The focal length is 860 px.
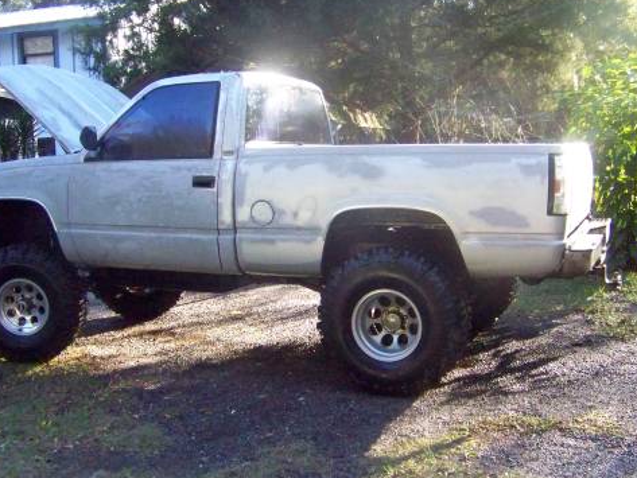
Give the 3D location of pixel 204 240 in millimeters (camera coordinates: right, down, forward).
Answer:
(-789, 9, 5890)

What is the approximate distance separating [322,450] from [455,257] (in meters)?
1.66

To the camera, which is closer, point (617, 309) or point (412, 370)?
point (412, 370)

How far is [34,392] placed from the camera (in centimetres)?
580

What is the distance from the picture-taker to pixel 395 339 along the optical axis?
221 inches

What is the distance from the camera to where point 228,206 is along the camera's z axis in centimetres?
579

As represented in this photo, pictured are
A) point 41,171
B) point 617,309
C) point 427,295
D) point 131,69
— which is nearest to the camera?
point 427,295

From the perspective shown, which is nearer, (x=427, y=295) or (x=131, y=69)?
(x=427, y=295)

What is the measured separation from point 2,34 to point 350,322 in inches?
532

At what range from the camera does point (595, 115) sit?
28.0 feet

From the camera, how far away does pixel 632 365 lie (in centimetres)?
602

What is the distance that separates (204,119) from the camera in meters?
6.03

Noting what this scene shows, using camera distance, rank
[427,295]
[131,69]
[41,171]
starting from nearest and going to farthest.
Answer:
[427,295], [41,171], [131,69]

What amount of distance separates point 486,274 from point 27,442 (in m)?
2.90

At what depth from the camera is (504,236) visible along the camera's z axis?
5.15 meters

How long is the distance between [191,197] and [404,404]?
2012 mm

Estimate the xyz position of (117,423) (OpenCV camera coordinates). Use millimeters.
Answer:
(-1205, 1108, 5118)

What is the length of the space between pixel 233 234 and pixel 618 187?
15.1ft

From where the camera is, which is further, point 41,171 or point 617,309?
point 617,309

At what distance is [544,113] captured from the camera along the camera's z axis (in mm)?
12208

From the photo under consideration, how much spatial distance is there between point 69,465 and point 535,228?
294 cm

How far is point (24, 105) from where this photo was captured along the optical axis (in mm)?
7557

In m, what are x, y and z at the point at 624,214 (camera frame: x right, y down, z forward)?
(3.06, -0.24, 8.65)
